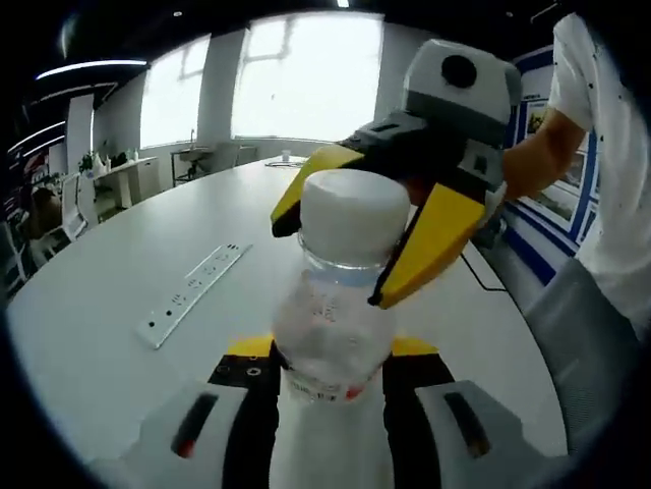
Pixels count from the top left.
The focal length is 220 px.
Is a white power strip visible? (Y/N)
Y

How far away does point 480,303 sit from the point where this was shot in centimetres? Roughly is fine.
Point 480,303 sits about 32 centimeters away.

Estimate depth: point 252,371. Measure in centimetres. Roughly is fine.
Somewhere near 7 centimeters.

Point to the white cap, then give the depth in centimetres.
356,209, 5 centimeters

